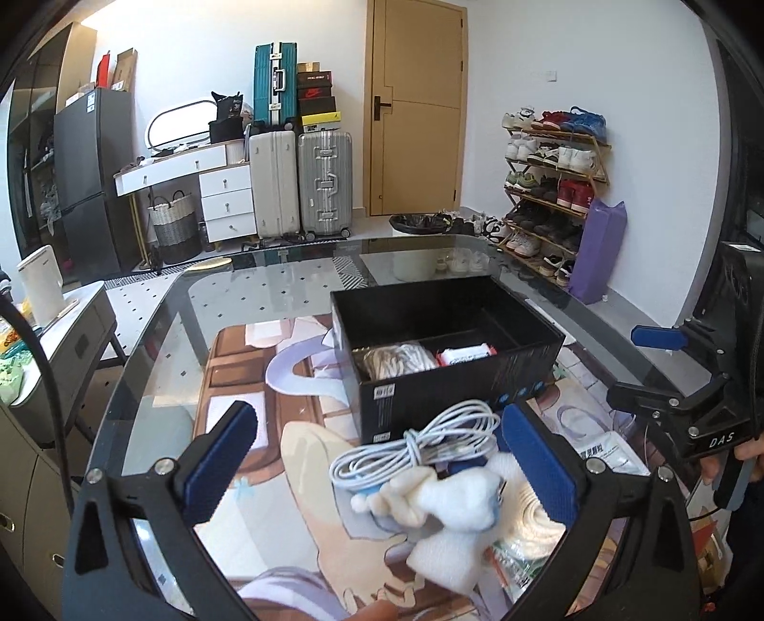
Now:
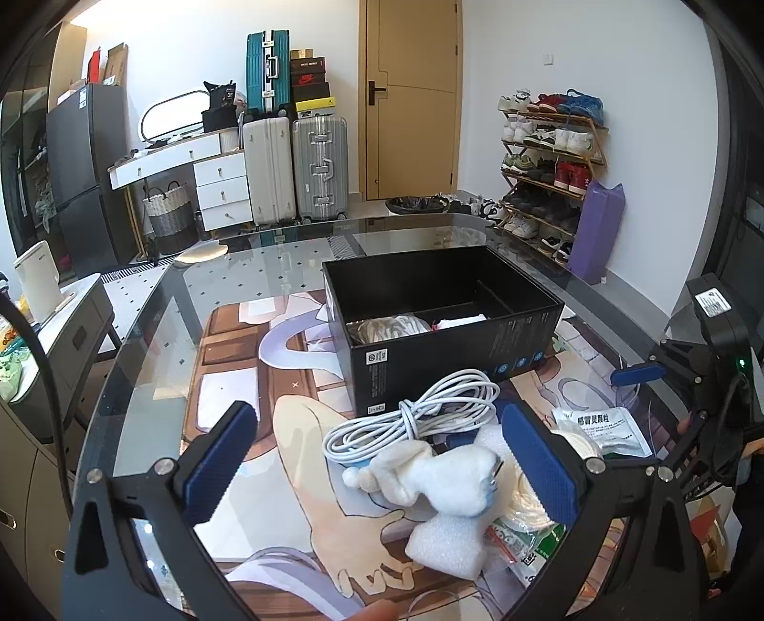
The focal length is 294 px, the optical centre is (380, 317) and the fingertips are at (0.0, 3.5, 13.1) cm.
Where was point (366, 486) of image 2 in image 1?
[377, 510]
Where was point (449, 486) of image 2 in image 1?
[459, 504]
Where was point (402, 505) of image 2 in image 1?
[412, 526]
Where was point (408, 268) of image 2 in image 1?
[413, 297]
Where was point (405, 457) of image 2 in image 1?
[414, 483]
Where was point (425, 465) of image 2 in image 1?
[433, 487]
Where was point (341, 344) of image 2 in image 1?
[347, 371]
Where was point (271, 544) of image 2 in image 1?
[279, 564]
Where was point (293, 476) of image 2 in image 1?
[301, 500]
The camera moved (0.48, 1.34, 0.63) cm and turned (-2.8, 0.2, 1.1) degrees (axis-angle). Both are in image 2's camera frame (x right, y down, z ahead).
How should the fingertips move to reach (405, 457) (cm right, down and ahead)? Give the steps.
In image 1: (414, 483)
Lens distortion: too large to triangulate
Estimated depth ~ 14.1 cm
Right of the camera ~ 1.3 cm
Down from the camera ~ 7.3 cm
From the fingertips = (right, down, depth) - fingertips = (1.3, 7.3, 14.1) - (0.0, 3.5, 13.1) = (1.3, 3.8, 1.0) cm
Between the fingers? no
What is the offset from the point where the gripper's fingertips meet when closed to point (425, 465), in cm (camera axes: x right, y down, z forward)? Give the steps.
In image 1: (433, 487)
Lens distortion: too large to triangulate
Estimated depth ~ 13.3 cm
Right of the camera ~ 2.2 cm
Down from the camera ~ 7.4 cm
From the fingertips = (right, down, depth) - fingertips = (2.2, 7.4, 13.3) - (0.0, 3.5, 13.1) = (2.2, 3.9, 0.2) cm
Between the fingers? no
